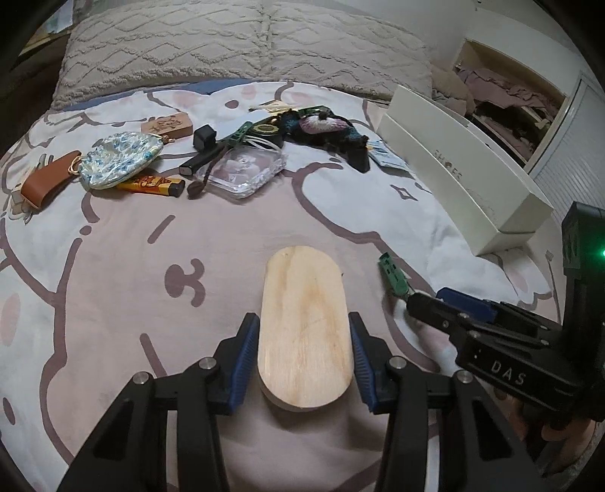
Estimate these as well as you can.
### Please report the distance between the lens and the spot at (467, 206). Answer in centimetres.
24.1 centimetres

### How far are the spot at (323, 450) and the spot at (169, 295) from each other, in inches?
5.2 inches

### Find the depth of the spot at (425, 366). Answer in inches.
5.4 inches

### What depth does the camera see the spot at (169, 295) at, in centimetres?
13.0 centimetres

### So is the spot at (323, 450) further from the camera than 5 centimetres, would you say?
yes

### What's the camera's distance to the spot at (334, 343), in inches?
3.8 inches

